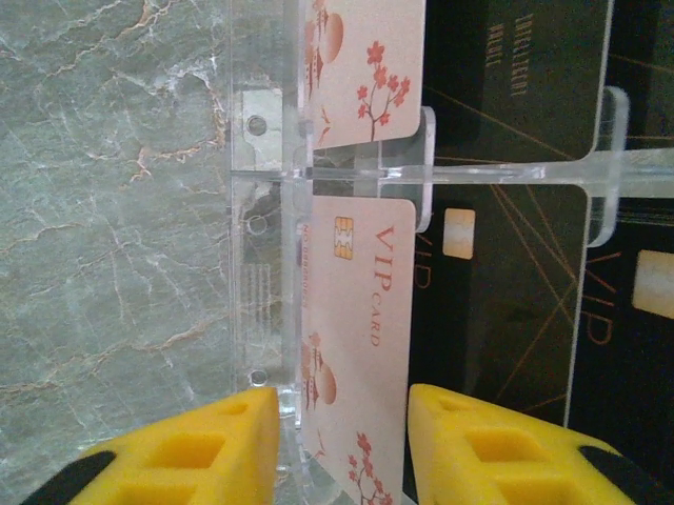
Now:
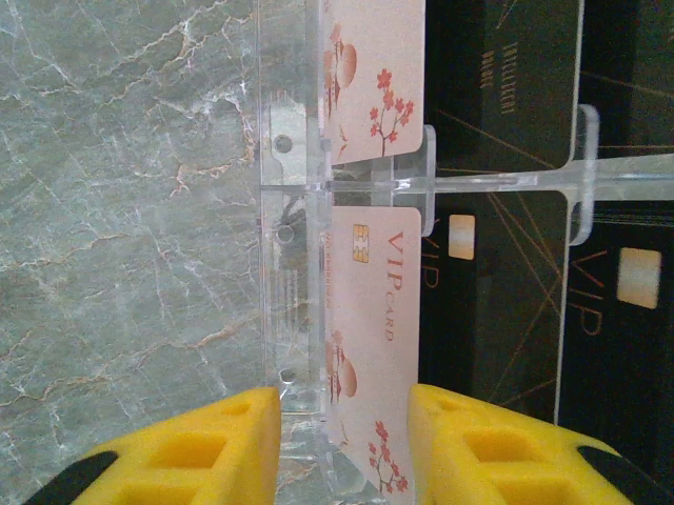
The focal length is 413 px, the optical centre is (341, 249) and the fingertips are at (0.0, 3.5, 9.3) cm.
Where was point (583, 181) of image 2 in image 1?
[608, 175]
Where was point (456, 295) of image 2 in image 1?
[450, 297]
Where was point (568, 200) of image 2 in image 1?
[588, 196]
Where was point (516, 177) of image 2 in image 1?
[524, 168]
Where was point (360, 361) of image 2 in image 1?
[341, 366]
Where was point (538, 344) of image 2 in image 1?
[546, 355]
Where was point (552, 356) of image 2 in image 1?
[561, 368]
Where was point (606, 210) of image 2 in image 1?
[625, 208]
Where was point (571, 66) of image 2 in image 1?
[598, 43]
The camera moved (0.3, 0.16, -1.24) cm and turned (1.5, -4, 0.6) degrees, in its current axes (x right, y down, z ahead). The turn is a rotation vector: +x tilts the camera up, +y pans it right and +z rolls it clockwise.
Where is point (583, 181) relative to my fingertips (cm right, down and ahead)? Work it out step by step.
Match in image 1: (608, 175)
Lens distortion: small
Without the rotation = (608, 175) rotated by (-1.5, 4, -0.6) degrees = (649, 180)
Parallax in x = 649 − 583 = 66 px
Pixels from centre = 649 − 341 = 308 px
Depth = (focal length × move right − pixels from centre × move ahead) / parallax = (413 × 0.3 − 308 × (-1.24)) / 66 = (123.9 − (-381.92)) / 66 = 505.82 / 66 = 7.7 cm
Right of the camera = (x − centre x) × depth / focal length = (583 − 341) × 7.7 / 413 = 4.5 cm
Down from the camera = (y − centre y) × depth / focal length = (181 − 249) × 7.7 / 413 = -1.3 cm
From the fingertips = (right, down, depth) − fingertips = (4.5, -1.3, 7.7) − (0.0, 3.5, 9.3) = (4.5, -4.8, -1.6) cm
Between the fingers? no
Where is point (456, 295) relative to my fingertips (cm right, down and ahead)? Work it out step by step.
Match in image 1: (450, 297)
Lens distortion: small
Without the rotation = (450, 297) rotated by (-1.5, 4, -0.6) degrees = (482, 308)
Parallax in x = 482 − 456 = 26 px
Pixels from centre = 482 − 341 = 141 px
Depth = (focal length × move right − pixels from centre × move ahead) / parallax = (413 × 0.3 − 141 × (-1.24)) / 26 = (123.9 − (-174.84)) / 26 = 298.74 / 26 = 11.5 cm
Right of the camera = (x − centre x) × depth / focal length = (456 − 341) × 11.5 / 413 = 3.2 cm
Down from the camera = (y − centre y) × depth / focal length = (295 − 249) × 11.5 / 413 = 1.3 cm
From the fingertips = (right, down, depth) − fingertips = (3.2, 1.3, 11.5) − (0.0, 3.5, 9.3) = (3.2, -2.2, 2.2) cm
Between the fingers? no
